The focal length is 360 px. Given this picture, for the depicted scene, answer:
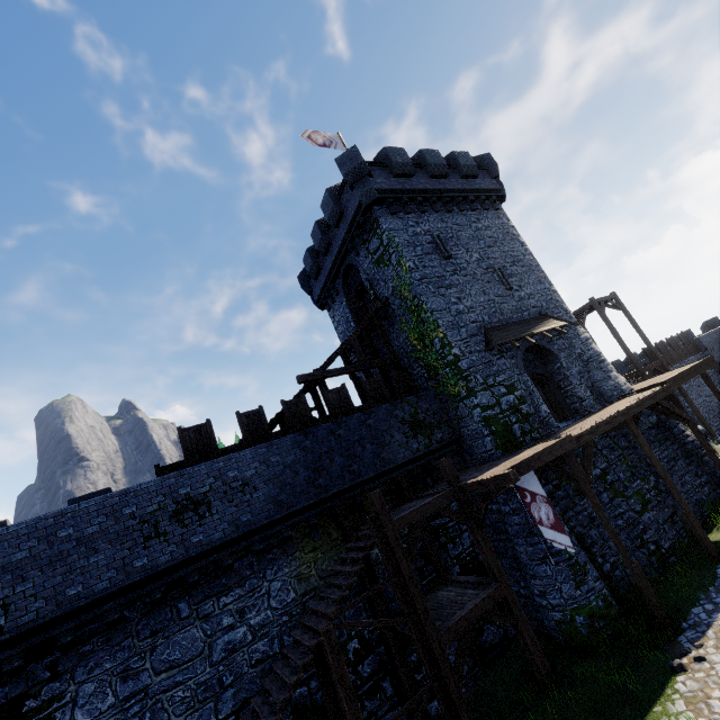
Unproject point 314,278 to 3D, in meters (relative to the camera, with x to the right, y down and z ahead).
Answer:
(-3.25, -5.81, 25.66)

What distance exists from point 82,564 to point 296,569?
6092mm

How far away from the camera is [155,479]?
1123 centimetres

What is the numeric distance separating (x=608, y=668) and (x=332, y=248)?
22.2m

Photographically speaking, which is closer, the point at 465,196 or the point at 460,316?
the point at 460,316

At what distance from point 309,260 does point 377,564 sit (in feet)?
62.4

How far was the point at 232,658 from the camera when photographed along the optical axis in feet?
34.4

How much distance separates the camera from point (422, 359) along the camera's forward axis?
18094 mm

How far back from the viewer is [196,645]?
1030 cm

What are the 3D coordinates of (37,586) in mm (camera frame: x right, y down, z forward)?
(-8191, 5761, 9148)

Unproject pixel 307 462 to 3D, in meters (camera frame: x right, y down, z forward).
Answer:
(-1.96, 3.86, 13.48)

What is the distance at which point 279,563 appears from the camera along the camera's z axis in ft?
39.7

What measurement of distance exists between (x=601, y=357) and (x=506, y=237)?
8.72m

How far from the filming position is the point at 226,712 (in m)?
9.95

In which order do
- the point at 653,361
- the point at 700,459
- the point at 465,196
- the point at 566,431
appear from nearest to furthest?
1. the point at 566,431
2. the point at 700,459
3. the point at 465,196
4. the point at 653,361

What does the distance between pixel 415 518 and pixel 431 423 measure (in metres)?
6.27

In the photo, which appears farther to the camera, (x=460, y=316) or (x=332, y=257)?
(x=332, y=257)

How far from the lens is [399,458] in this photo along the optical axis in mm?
15227

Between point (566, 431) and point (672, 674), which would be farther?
point (566, 431)

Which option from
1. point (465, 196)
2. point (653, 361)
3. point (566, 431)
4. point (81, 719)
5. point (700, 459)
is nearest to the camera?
point (81, 719)

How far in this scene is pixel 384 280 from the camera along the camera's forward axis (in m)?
19.6

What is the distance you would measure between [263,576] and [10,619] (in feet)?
20.2

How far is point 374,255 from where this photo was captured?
19.9 meters
